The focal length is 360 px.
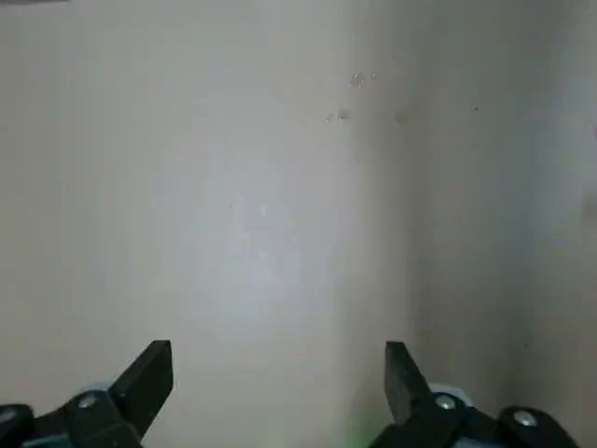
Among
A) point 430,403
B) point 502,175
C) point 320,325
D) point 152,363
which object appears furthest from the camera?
point 320,325

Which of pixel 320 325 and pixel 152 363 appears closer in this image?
pixel 152 363

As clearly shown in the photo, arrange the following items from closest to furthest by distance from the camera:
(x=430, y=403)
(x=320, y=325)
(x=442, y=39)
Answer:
(x=430, y=403) < (x=442, y=39) < (x=320, y=325)

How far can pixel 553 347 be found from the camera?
59.6cm

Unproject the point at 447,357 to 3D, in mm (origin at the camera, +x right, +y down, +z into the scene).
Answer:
(250, 219, 612)

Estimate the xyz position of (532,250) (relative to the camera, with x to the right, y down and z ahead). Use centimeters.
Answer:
(36.5, 3.4, 56.4)

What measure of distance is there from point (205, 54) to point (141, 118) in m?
0.138

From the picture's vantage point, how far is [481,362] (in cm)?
61.1

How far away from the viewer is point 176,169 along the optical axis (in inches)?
22.42

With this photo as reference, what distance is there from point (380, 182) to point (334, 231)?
104 millimetres

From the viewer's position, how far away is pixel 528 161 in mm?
535

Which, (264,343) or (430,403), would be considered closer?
(430,403)

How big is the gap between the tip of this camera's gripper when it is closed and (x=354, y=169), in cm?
43.1

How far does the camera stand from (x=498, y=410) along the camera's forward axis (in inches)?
24.79

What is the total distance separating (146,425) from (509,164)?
57.9 cm

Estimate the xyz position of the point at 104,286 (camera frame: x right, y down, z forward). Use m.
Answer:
(-0.340, 0.099, 0.623)

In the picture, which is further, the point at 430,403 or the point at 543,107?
the point at 543,107

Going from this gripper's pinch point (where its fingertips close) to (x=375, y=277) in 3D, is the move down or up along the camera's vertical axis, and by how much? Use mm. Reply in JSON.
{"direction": "down", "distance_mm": 28}

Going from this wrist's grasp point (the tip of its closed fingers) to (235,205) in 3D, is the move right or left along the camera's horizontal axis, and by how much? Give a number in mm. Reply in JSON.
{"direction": "left", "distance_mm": 95}

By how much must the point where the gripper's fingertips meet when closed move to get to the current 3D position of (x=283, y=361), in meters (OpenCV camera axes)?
(-0.022, 0.181, 0.477)

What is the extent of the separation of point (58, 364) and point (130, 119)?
472 mm

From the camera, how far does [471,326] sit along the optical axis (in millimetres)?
598

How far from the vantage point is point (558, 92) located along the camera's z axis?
512 millimetres

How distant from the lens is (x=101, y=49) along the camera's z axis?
53.5 cm

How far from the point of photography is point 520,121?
52.4cm

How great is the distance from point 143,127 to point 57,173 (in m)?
0.166

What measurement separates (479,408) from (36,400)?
0.820 m
